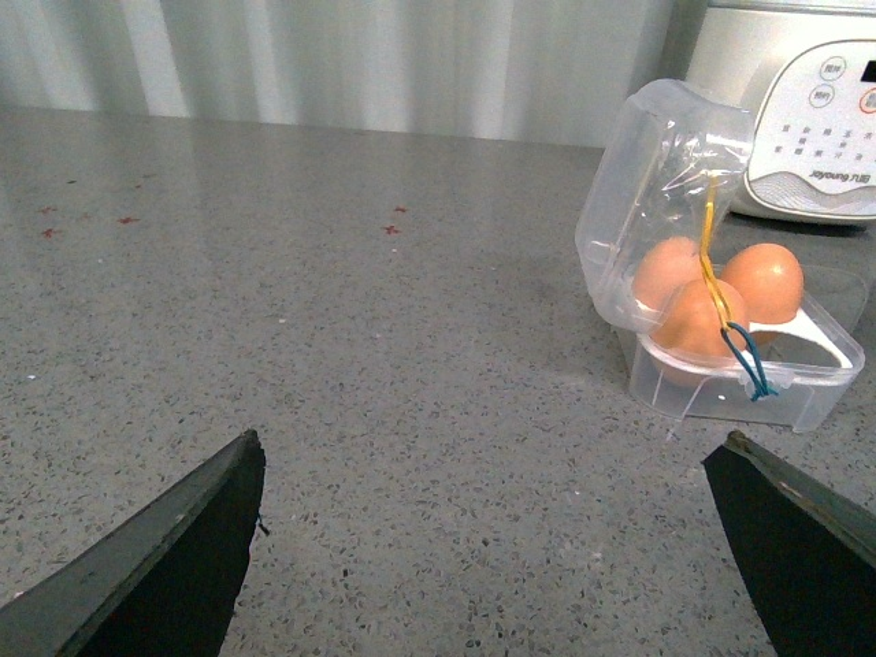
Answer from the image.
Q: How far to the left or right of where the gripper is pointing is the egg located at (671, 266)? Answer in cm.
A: Roughly 8.8 cm right for the egg located at (671, 266).
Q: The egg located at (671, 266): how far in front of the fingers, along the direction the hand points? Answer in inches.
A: Still 5.2 in.
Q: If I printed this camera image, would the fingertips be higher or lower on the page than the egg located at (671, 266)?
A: In the camera image, the fingertips appear lower than the egg located at (671, 266).
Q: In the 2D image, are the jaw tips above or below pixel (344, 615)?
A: In the 2D image, the jaw tips are above pixel (344, 615).
